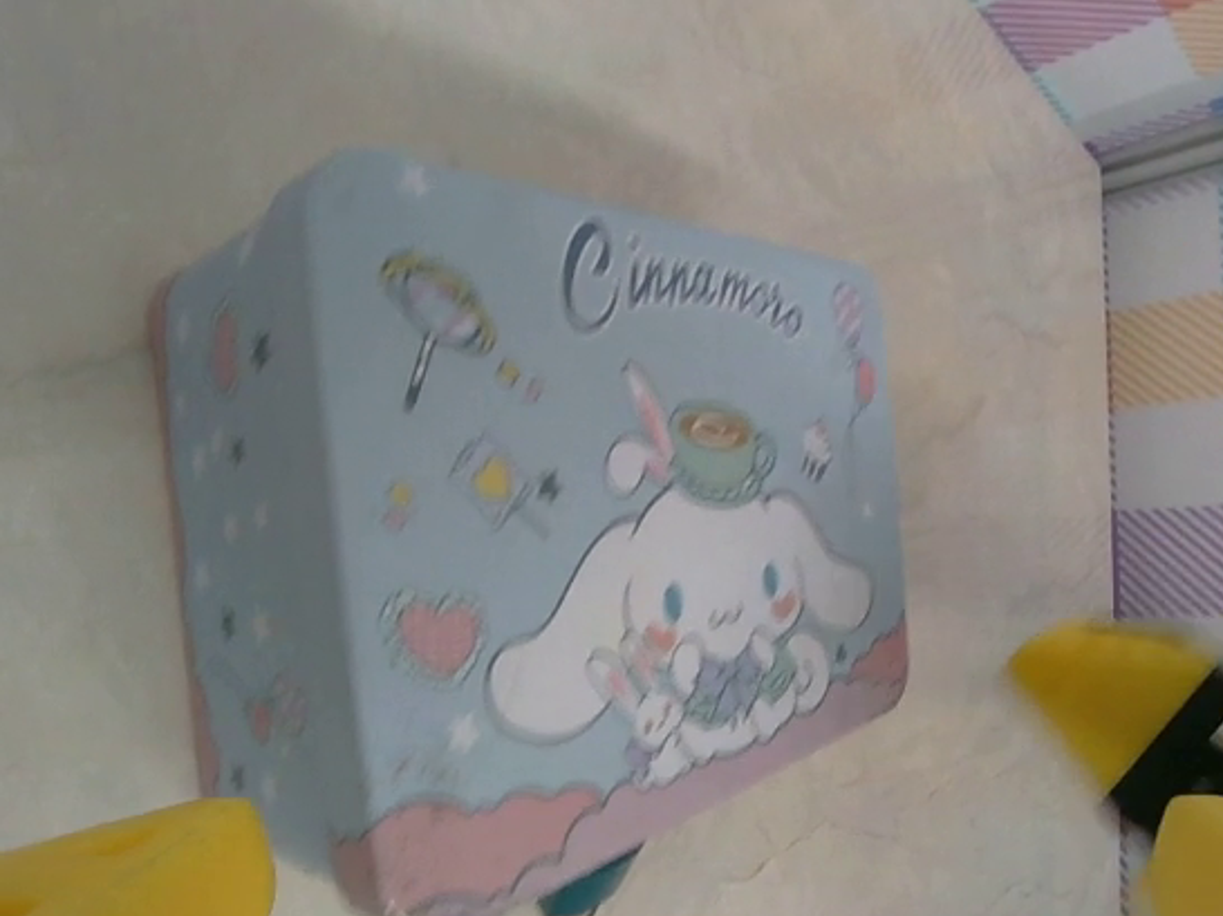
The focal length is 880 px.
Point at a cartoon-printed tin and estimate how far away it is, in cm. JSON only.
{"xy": [534, 475], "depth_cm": 16.0}
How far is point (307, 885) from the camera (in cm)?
19.8
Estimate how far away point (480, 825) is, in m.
0.147
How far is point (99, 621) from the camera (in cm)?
17.1
